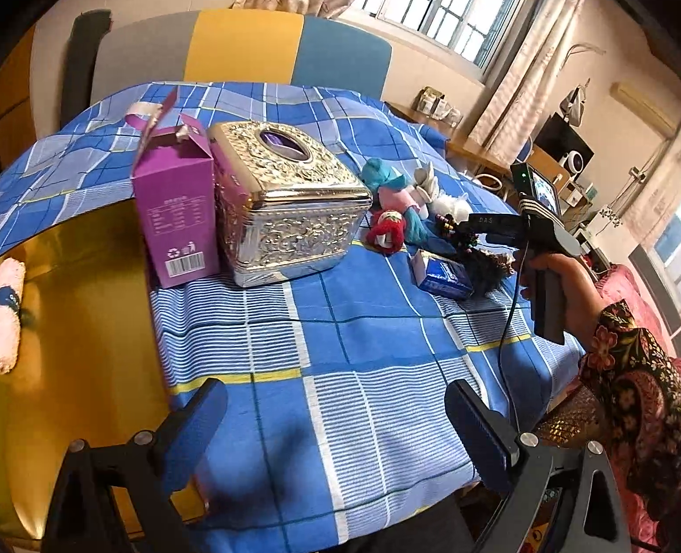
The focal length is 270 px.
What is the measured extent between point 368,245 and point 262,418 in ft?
0.789

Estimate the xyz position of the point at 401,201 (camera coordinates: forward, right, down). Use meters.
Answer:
(0.369, 0.087, -0.107)

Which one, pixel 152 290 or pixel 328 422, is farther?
pixel 152 290

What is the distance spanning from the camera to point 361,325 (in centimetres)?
24.9

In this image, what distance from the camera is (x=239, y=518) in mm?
113

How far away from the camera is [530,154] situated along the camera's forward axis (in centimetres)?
166.7

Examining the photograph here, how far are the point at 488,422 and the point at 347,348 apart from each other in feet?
0.525

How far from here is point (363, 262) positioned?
31.5cm

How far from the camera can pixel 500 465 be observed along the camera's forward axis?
0.057 meters

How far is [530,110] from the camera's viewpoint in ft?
3.781

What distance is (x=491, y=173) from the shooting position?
115.9cm

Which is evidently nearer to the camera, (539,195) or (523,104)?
(539,195)

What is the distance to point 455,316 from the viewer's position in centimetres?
30.1

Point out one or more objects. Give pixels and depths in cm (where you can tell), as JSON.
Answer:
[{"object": "blue tissue pack", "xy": [444, 276], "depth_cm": 30.6}, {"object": "ornate silver tissue box", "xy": [285, 214], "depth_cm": 19.1}, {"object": "rolled pink towel", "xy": [2, 320]}, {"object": "gold tray", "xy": [73, 347]}, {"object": "patterned sleeve", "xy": [625, 369]}, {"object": "purple carton", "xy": [179, 214], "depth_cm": 17.0}]

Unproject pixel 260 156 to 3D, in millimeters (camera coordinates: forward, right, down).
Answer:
(200, -64, -99)

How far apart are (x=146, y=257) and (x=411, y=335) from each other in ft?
0.810

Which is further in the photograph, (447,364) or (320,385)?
(447,364)

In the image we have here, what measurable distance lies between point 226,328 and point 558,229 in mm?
330
